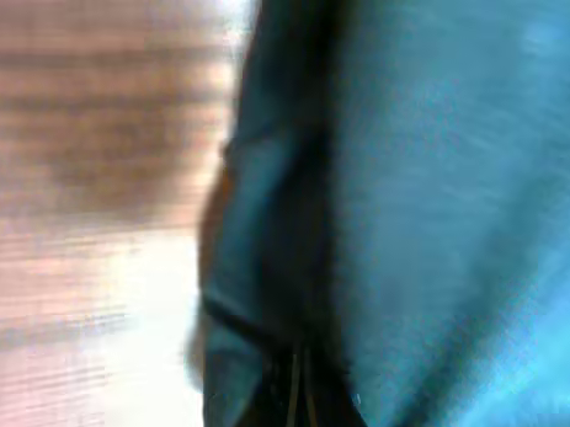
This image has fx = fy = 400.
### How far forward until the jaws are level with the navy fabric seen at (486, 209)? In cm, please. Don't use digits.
four centimetres

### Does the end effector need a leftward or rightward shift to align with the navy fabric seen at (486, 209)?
right

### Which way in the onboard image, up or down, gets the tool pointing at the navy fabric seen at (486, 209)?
up

